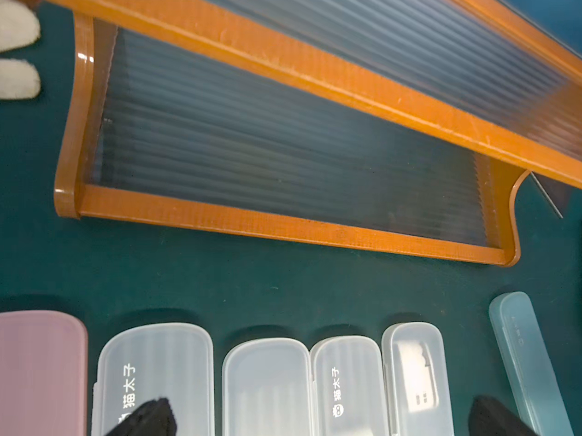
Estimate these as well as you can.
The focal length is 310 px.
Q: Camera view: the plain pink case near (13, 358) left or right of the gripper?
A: left
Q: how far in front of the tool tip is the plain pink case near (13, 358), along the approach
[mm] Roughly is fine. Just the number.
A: 71
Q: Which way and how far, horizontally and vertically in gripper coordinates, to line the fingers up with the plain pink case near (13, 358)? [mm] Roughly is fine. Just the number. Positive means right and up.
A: [-187, -61]
